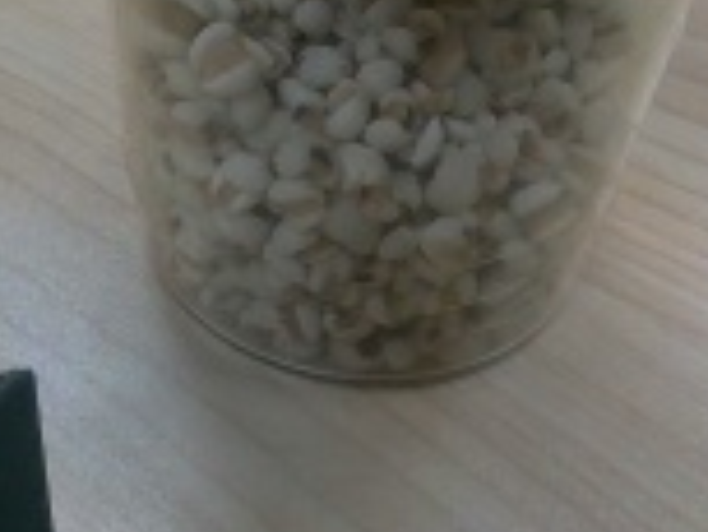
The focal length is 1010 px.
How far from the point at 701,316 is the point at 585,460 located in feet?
0.132

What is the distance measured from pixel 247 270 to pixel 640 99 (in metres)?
0.061

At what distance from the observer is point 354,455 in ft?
0.512

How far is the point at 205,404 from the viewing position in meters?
0.161

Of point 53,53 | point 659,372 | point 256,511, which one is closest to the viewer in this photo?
point 256,511

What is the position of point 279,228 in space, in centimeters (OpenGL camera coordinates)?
(-1.0, 0.5, -13.9)

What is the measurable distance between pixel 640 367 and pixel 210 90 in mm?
89

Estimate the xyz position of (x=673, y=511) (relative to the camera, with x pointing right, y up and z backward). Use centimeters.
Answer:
(5.0, -3.8, -15.3)

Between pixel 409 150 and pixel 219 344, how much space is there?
59 mm

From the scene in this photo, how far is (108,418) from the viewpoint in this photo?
158 millimetres

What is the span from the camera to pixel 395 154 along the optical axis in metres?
0.126

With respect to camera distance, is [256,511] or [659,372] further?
[659,372]

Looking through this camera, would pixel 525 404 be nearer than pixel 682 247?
Yes

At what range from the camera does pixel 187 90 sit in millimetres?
130

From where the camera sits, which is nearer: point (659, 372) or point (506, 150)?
point (506, 150)

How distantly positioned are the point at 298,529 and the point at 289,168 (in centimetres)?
5.4

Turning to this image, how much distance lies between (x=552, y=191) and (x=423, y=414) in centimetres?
4.5

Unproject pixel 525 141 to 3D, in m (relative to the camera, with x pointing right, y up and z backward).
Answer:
(0.022, 0.015, -0.127)

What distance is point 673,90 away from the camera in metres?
0.222

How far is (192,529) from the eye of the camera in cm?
14.6

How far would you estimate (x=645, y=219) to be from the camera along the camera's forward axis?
0.195 metres

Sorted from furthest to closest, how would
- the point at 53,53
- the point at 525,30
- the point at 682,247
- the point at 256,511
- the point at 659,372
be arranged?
the point at 53,53 → the point at 682,247 → the point at 659,372 → the point at 256,511 → the point at 525,30

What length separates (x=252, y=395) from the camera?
0.533 feet
